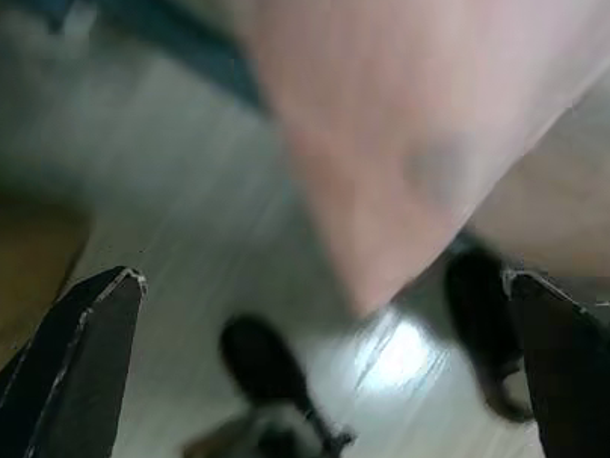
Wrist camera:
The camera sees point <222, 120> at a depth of 65.3 centimeters.
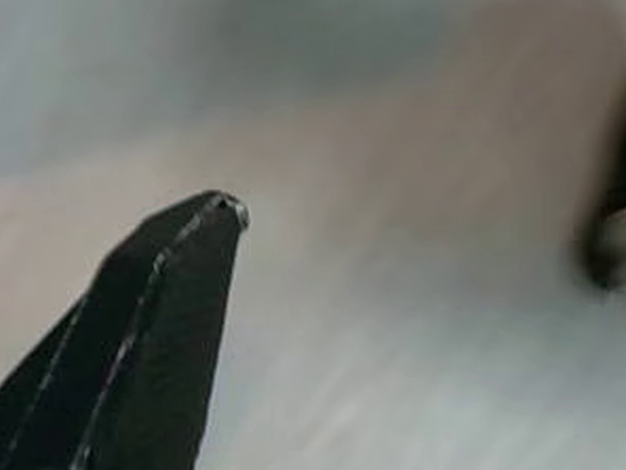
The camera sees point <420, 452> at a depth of 70.7 centimeters.
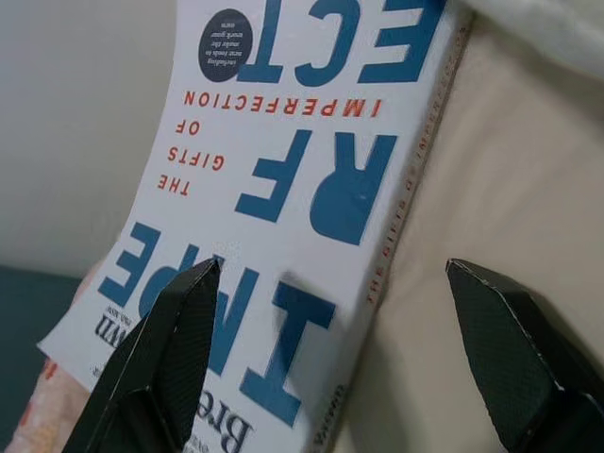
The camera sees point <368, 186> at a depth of 11.8 centimeters.
